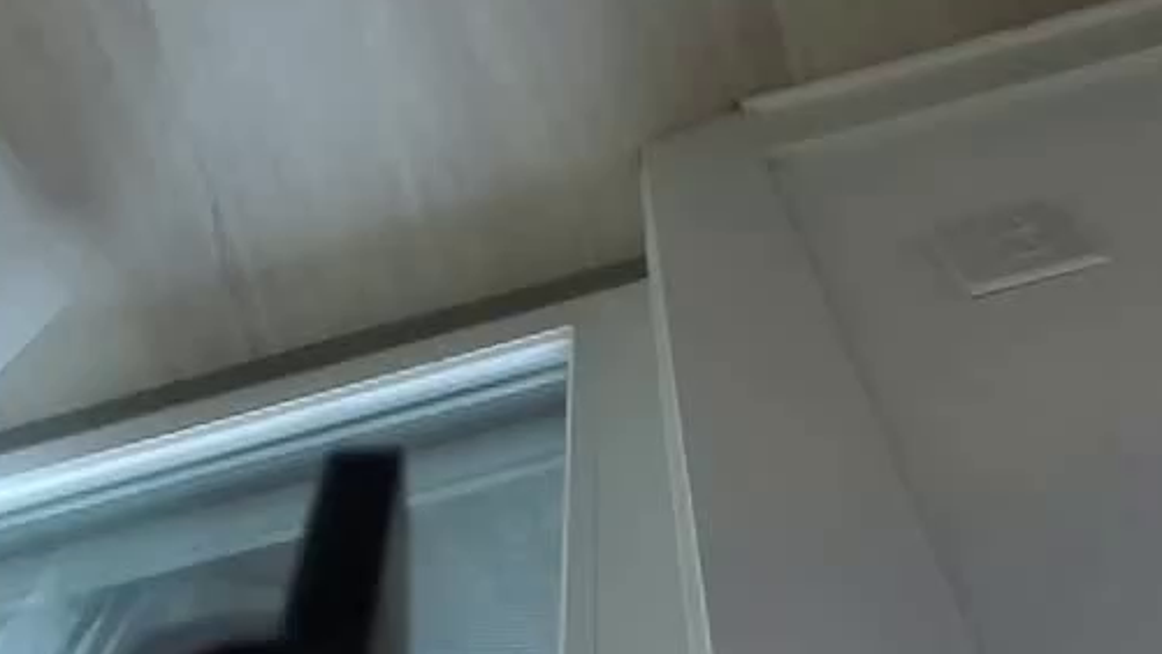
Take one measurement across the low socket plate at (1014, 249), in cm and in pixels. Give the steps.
True span: about 7.7 cm
Opposite edges: (936, 269), (1083, 226)
Apparent span = sqrt((1083 - 936)^2 + (269 - 226)^2) = 153 px
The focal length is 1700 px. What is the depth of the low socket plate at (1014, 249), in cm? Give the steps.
Distance from the camera = focal length * true span / apparent span = 1700 * 7.7 / 153 = 85.6 cm
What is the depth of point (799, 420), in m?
0.720
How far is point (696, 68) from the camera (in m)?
1.269
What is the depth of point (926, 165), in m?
1.025
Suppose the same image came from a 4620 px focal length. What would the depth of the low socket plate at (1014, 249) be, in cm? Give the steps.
Distance from the camera = focal length * true span / apparent span = 4620 * 7.7 / 153 = 232.5 cm
